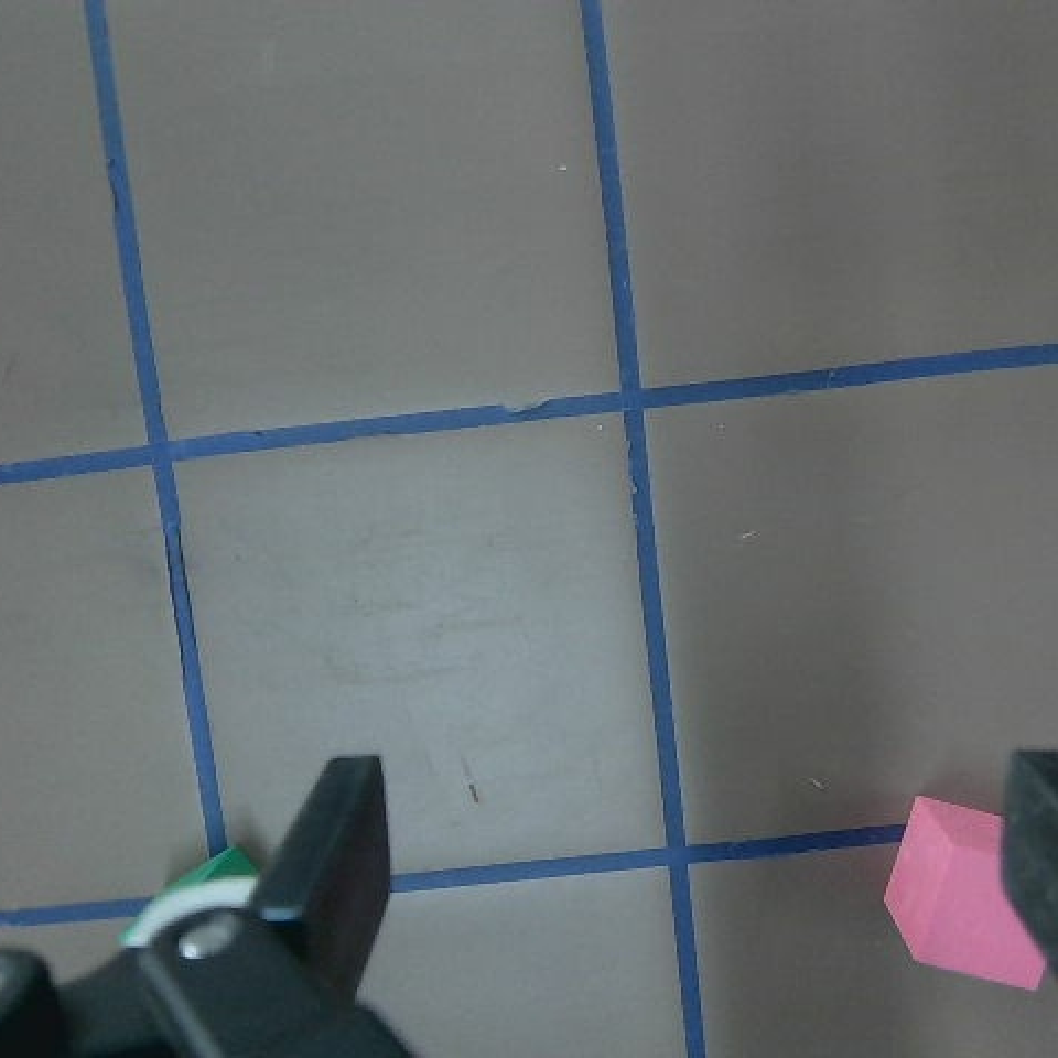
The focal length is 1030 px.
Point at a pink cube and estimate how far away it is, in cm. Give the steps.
Position in the image: (946, 902)
Opposite edges: (955, 971), (993, 817)
Size in pixels = √((993 − 955)² + (971 − 817)²) = 159 px
Real size ≈ 7.7 cm
Depth = focal length × real size / size in pixels = 1030 × 7.7 / 159 = 49.9 cm
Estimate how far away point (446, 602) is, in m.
0.522
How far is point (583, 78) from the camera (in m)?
0.493
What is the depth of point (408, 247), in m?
0.503
